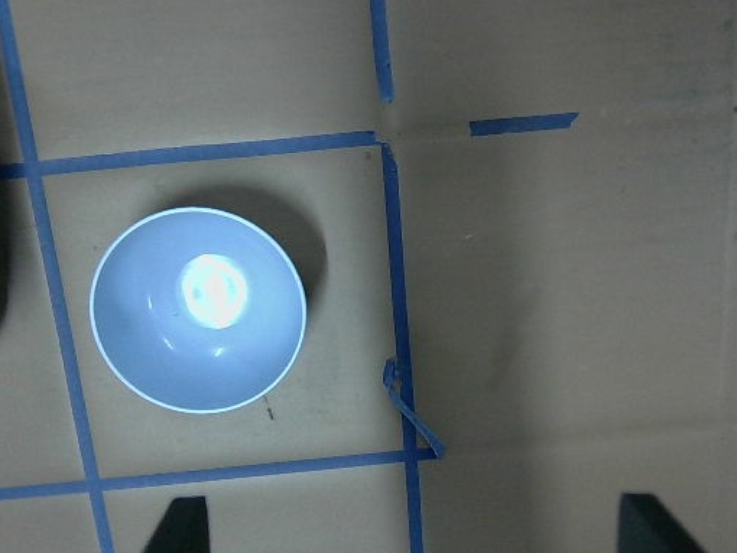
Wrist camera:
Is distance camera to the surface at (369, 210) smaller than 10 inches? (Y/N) N
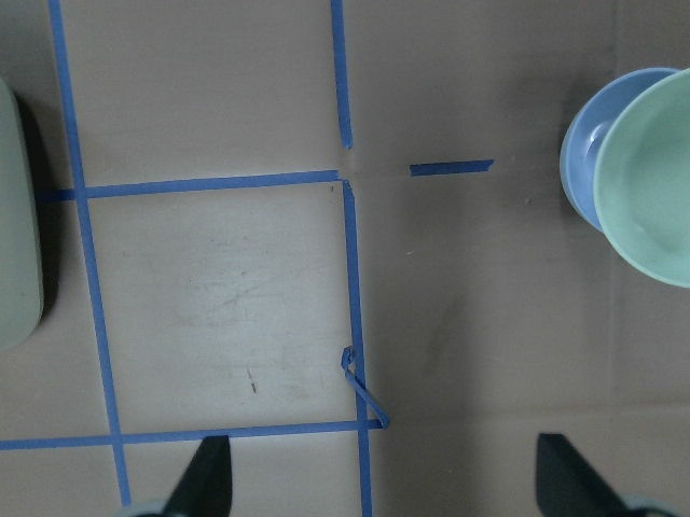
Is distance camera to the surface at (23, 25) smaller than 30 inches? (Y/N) Y
